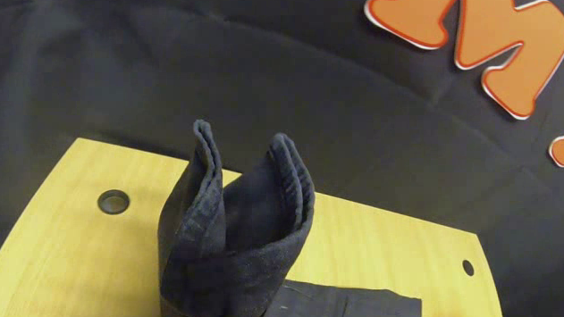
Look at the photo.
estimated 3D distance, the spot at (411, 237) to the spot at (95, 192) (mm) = 685
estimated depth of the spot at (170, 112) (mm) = 435
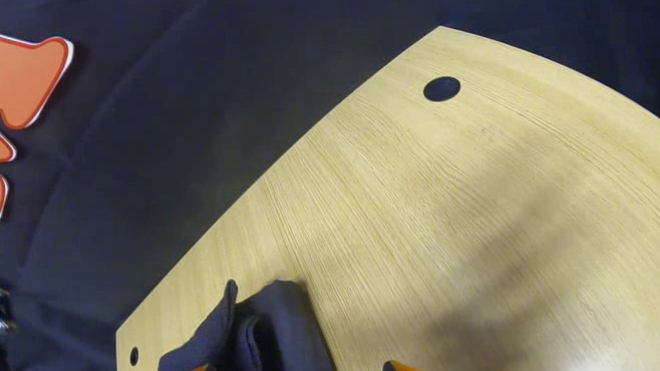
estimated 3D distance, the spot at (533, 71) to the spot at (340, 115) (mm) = 315
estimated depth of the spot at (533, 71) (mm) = 336
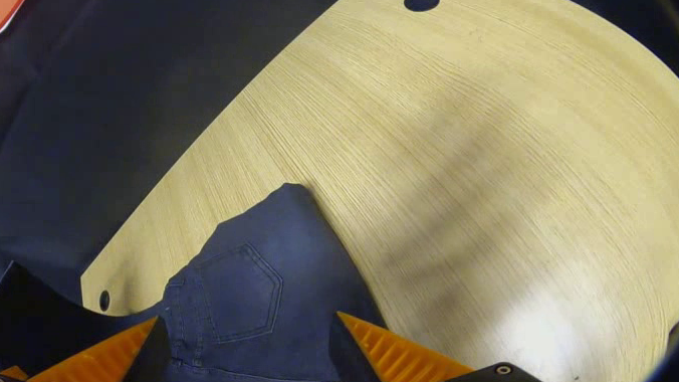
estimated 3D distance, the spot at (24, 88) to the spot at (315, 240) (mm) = 420
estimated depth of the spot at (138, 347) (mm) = 97
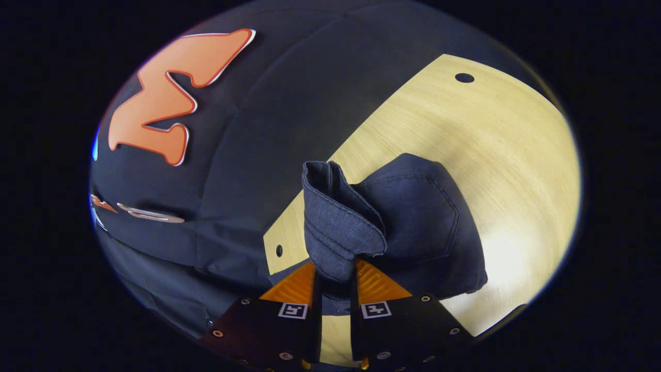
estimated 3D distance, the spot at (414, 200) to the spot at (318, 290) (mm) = 156
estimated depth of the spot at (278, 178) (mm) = 479
